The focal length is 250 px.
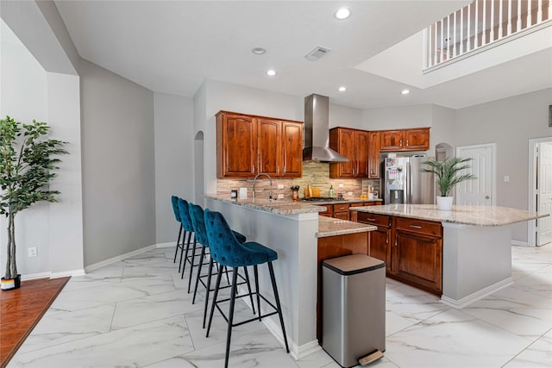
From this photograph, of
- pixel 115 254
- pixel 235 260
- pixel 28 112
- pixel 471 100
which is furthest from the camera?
pixel 471 100

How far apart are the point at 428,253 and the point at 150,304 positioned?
119 inches

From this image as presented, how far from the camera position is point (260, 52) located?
10.7ft

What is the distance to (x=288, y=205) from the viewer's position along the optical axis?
2.08m

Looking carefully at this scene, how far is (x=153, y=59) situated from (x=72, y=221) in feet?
8.03

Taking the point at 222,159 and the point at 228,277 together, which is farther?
the point at 222,159

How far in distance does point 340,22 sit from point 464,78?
9.36ft

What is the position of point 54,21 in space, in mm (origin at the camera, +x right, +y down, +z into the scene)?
(-2127, -1559, 2451)

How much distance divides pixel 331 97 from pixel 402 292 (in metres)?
3.76

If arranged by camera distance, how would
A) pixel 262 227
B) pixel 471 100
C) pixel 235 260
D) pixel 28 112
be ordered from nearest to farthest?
1. pixel 235 260
2. pixel 262 227
3. pixel 28 112
4. pixel 471 100

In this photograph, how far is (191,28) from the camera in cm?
275

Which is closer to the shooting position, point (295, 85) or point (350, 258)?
point (350, 258)

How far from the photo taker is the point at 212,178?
4.11 metres

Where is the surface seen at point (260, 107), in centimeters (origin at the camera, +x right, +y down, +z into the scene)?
(-27, -137, 456)

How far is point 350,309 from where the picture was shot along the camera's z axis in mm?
1737

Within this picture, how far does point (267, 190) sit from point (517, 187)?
497cm

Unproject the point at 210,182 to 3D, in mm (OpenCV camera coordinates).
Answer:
(-1043, -28, 4086)

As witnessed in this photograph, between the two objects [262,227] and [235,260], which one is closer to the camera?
[235,260]

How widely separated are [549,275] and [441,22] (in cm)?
449

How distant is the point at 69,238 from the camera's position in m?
3.41

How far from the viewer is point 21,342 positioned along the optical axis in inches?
80.3

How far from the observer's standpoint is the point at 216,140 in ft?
13.4

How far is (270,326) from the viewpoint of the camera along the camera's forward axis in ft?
7.23
